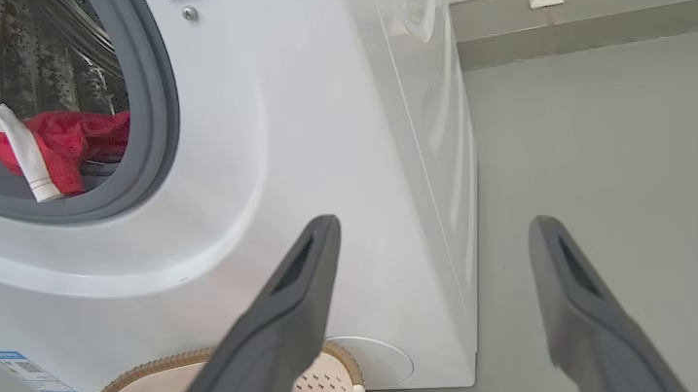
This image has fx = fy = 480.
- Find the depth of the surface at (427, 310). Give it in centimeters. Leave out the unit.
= 39.0
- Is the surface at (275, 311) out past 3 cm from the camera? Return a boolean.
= True
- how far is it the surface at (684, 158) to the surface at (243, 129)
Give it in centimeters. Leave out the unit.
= 61.4
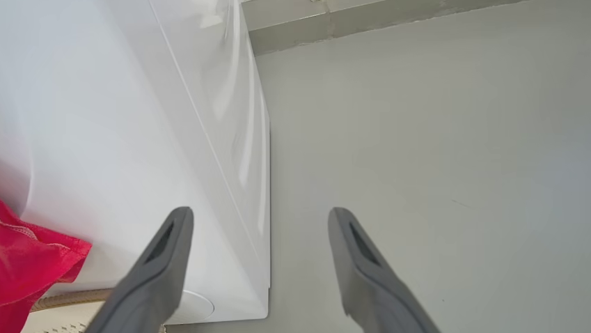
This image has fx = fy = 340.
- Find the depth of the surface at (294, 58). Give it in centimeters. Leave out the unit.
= 91.6
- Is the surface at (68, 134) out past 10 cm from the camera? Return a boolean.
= True
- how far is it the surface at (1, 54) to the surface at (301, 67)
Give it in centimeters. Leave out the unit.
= 75.3
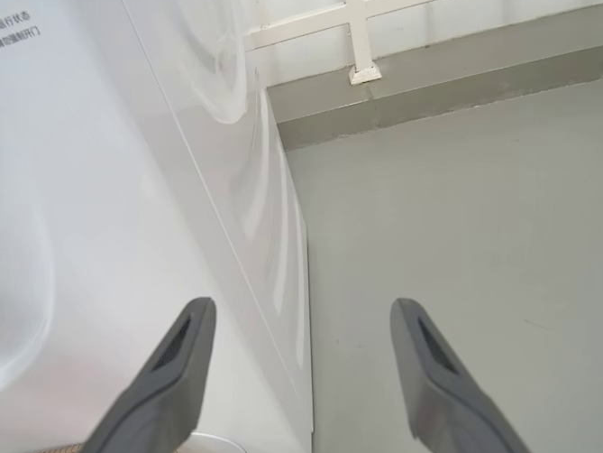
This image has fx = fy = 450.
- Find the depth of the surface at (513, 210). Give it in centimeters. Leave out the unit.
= 67.8
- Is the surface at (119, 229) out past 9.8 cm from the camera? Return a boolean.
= True
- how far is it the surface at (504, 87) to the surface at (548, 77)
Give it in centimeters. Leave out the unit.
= 8.5
